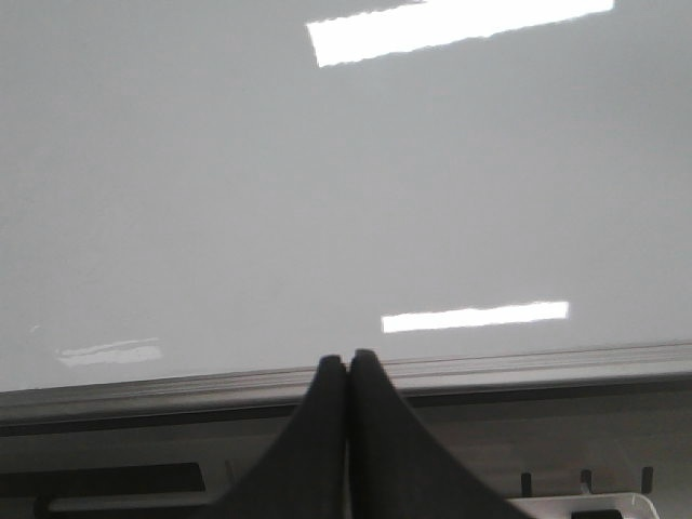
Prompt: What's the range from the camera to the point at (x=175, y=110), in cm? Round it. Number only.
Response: 37

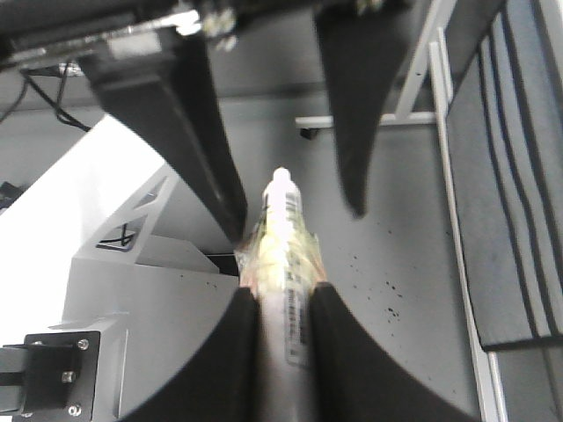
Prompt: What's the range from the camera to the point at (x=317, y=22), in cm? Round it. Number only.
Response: 10

